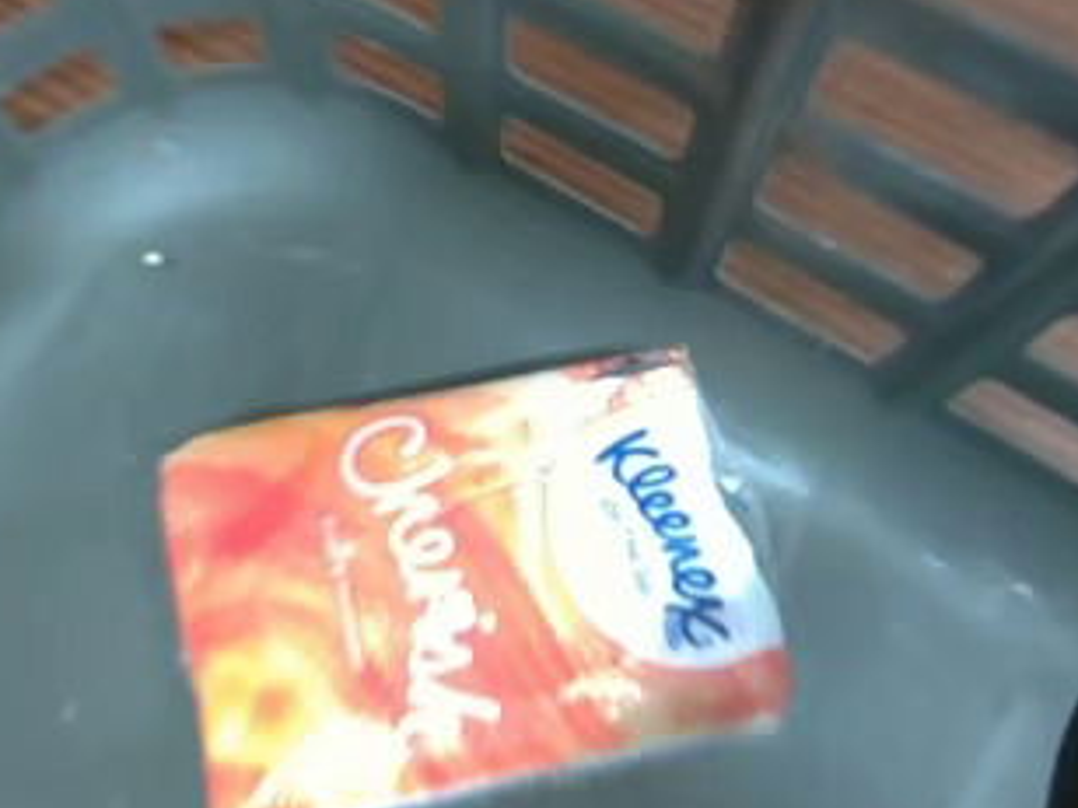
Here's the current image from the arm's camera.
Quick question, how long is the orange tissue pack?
about 74 mm
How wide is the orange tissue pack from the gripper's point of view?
about 50 mm
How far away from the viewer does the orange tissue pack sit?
about 147 mm
